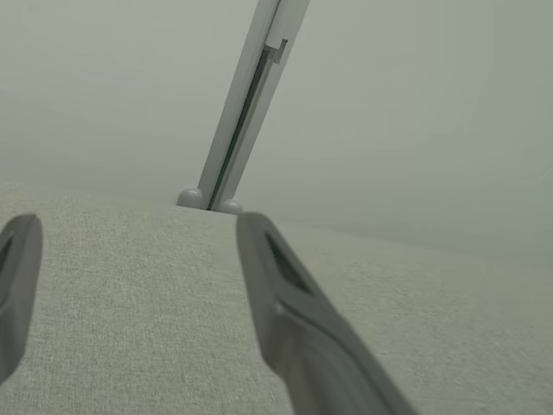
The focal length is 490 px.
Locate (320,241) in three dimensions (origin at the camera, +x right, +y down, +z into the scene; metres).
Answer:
(0.041, 0.034, 0.512)

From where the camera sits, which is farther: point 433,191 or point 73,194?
point 433,191

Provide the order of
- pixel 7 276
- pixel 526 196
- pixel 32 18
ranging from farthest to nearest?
1. pixel 526 196
2. pixel 32 18
3. pixel 7 276

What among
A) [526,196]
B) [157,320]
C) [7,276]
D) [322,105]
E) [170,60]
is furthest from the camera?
[526,196]

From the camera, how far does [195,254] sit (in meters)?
0.400

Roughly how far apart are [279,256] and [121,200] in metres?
0.384

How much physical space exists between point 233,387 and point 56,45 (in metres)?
0.548

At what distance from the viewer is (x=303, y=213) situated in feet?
2.892

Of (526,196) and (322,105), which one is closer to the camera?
(322,105)

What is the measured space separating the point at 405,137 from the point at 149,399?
27.34 inches

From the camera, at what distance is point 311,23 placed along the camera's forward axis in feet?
2.352

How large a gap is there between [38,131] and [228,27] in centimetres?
31.8

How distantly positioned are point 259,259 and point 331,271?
1.221ft

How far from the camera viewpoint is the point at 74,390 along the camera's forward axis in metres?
0.240

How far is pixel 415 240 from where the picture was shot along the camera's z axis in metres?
0.980

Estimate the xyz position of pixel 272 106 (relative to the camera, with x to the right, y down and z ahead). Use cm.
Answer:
(-0.7, -15.4, 76.5)

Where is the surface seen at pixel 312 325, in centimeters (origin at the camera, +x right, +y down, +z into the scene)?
(0.5, 1.8, 7.8)

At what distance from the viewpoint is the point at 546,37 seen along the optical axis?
834 mm

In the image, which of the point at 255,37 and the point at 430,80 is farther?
the point at 430,80

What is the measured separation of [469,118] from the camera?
2.858 ft

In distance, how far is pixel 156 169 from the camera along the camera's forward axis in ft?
2.532

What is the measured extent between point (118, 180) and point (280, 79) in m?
0.293

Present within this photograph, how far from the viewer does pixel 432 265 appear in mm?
556
